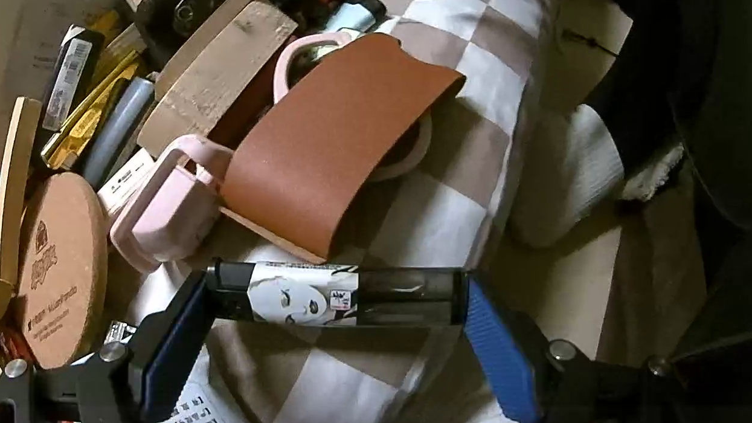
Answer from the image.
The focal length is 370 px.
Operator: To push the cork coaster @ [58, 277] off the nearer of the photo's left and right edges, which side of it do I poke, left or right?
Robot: right
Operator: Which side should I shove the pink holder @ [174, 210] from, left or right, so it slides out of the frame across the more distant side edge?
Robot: left
